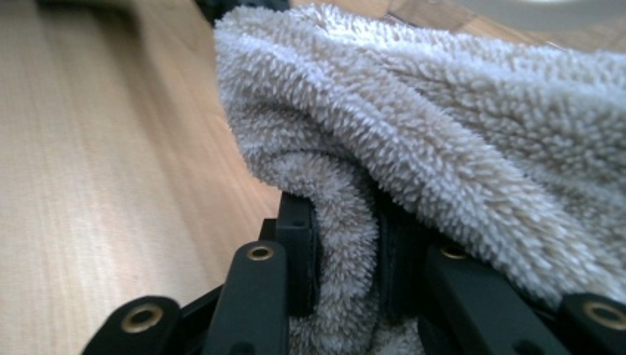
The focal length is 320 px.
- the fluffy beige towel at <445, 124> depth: 66 millimetres
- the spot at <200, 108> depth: 165 millimetres
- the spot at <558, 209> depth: 62 millimetres
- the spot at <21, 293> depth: 107 millimetres
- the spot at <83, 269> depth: 113 millimetres
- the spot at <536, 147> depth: 69 millimetres
